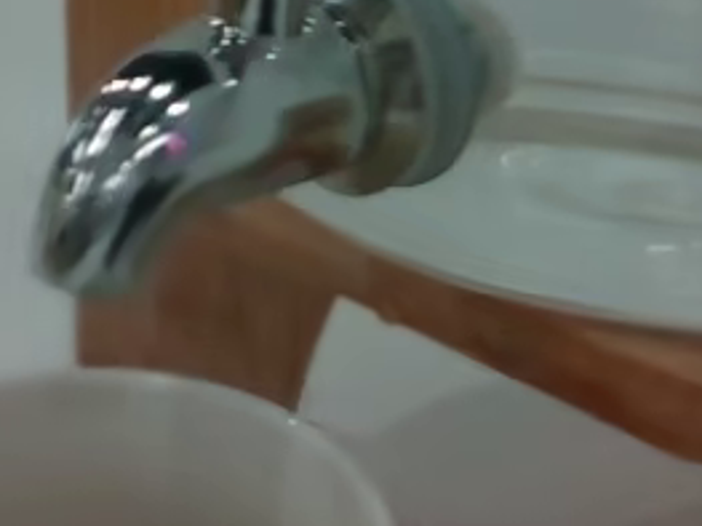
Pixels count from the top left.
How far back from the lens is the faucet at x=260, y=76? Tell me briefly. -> Maybe 20.6 cm.
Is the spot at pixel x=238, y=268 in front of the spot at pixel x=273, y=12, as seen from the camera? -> no
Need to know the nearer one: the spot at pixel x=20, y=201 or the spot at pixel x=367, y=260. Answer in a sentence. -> It looks like the spot at pixel x=367, y=260 is nearer.
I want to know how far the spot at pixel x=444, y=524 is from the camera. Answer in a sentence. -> That's 36.4 cm.
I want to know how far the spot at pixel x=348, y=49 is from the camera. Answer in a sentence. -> It's about 21.1 cm away.
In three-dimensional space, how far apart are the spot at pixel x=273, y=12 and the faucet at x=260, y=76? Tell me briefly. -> Just about 0.8 cm.
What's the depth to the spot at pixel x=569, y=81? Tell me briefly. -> 22.1 cm, roughly.
